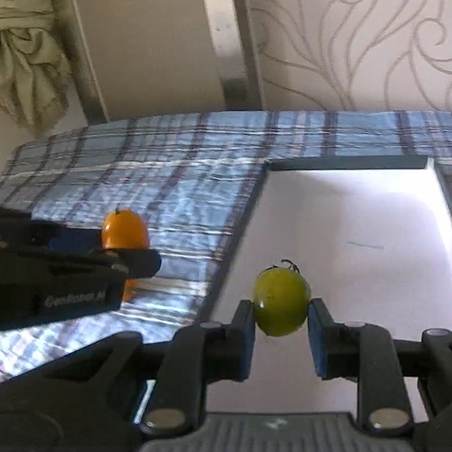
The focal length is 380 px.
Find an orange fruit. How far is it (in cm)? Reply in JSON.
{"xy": [122, 230], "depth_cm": 21.2}
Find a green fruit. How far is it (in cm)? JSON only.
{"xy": [282, 295], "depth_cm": 13.9}
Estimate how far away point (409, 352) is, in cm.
8.8
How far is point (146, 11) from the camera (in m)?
0.587
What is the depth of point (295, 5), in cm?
58.1
